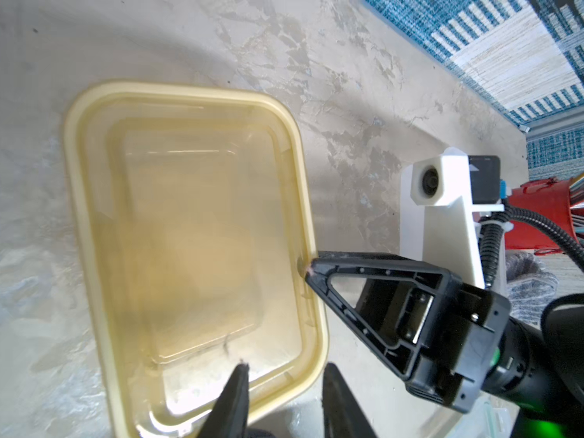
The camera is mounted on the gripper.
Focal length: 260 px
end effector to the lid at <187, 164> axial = 14cm
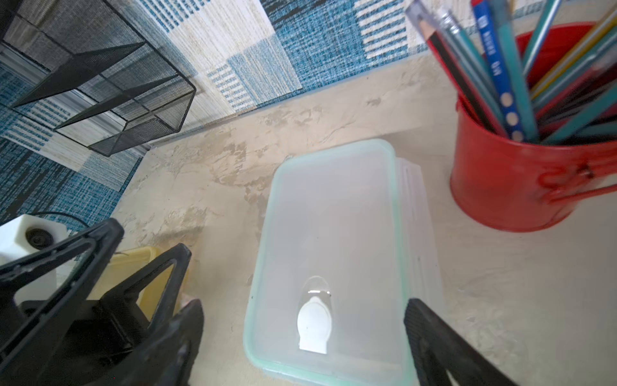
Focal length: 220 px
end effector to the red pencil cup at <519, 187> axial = 7cm
